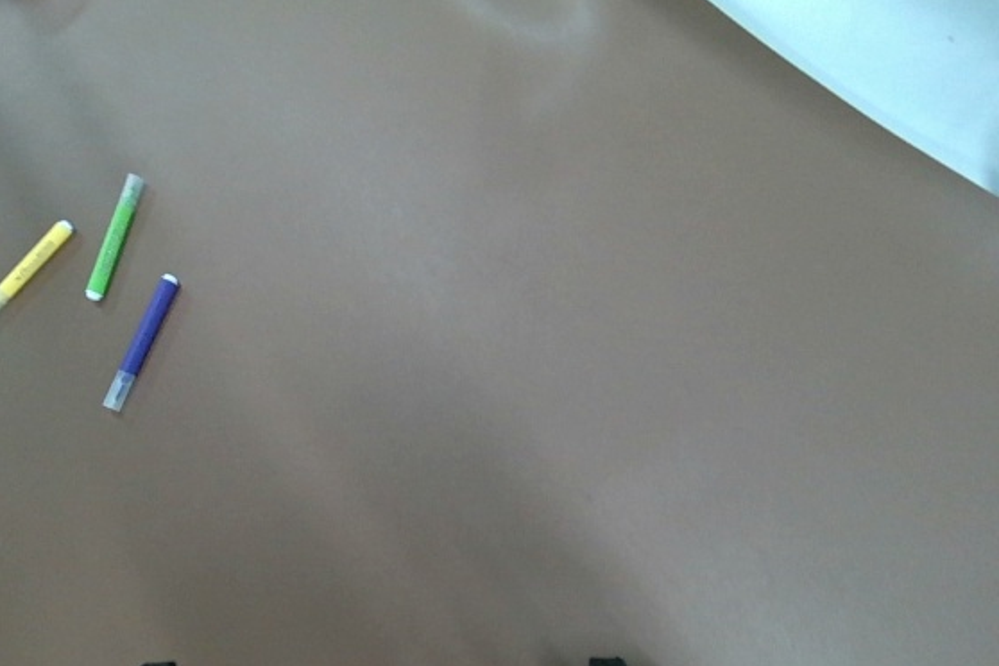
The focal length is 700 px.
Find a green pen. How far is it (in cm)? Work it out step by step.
Location: (113, 235)
Opposite edges: (93, 299), (137, 176)
Apparent span = sqrt((137 - 93)^2 + (299 - 176)^2) = 131 px
Real span: about 13.3 cm
Depth = focal length * real span / apparent span = 700 * 13.3 / 131 = 71.1 cm
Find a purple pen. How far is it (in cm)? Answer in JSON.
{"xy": [140, 341], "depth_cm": 61.7}
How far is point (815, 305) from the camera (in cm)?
45.2
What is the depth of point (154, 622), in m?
0.55
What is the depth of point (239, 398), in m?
0.58
